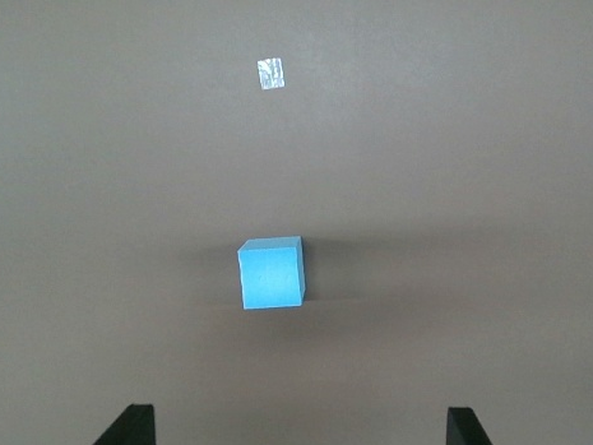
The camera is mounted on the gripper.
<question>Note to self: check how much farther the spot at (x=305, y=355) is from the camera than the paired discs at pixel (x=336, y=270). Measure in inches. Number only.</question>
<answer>not in this picture</answer>
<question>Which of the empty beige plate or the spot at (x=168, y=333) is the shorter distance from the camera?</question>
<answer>not in frame</answer>
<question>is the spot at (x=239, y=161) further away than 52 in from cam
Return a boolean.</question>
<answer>false</answer>
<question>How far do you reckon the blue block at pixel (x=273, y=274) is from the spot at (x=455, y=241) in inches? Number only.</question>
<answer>8.1</answer>
